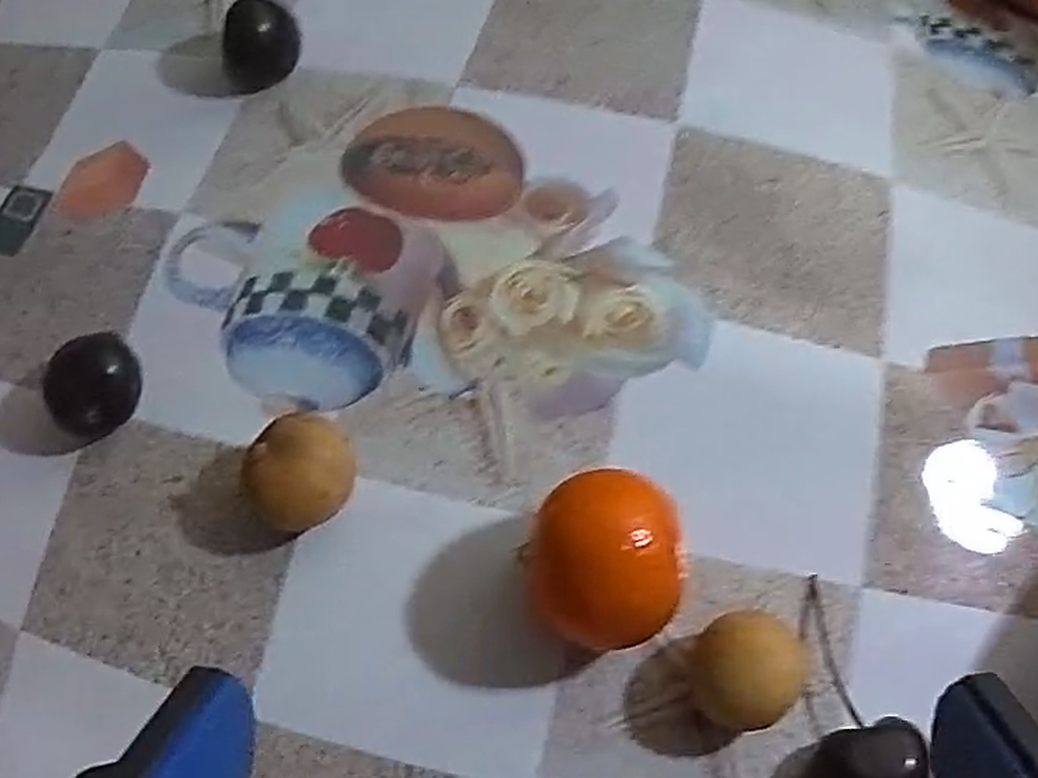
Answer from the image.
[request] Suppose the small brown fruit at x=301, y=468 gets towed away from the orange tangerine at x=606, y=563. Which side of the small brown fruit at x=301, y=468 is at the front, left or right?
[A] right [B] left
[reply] B
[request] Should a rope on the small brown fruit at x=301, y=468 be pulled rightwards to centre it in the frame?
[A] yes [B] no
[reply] A
